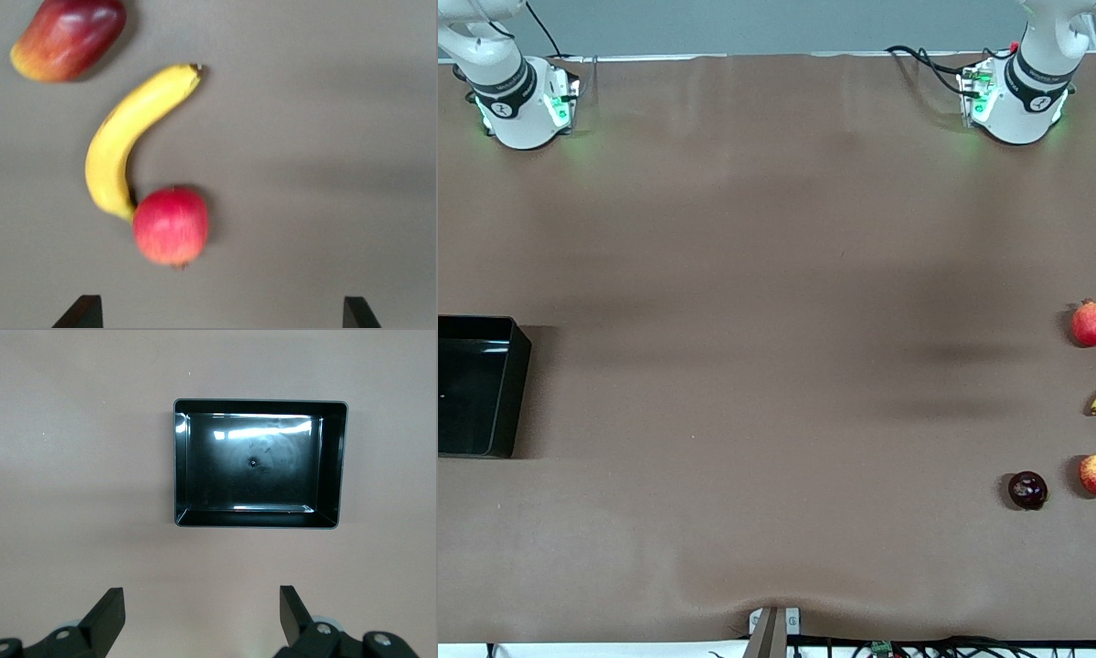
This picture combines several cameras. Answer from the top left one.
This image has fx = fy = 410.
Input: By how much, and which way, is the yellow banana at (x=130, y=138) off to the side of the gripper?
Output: 0.108 m to the left
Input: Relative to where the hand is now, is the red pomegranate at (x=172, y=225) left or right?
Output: left
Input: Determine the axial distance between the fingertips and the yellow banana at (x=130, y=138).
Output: about 0.251 m
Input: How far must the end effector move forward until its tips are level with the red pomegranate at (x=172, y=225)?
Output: about 0.233 m
